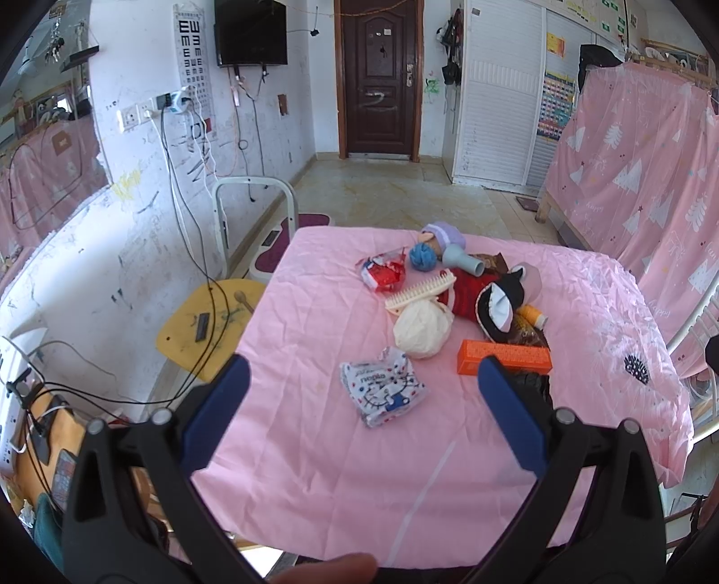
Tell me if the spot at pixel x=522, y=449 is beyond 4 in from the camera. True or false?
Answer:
false
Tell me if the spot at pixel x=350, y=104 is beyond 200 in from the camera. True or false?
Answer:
false
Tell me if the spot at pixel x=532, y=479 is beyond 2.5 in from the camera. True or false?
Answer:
true
